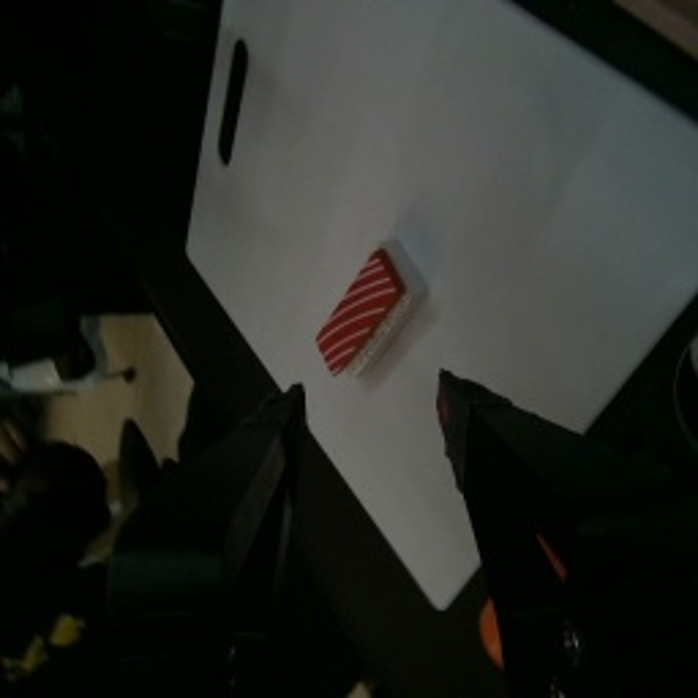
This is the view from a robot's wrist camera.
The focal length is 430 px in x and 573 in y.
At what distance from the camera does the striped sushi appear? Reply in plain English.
About 0.293 metres from the camera.
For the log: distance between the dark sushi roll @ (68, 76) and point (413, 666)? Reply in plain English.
I'd need a view that shows the dark sushi roll, and this one doesn't.
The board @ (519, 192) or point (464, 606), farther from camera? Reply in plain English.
point (464, 606)
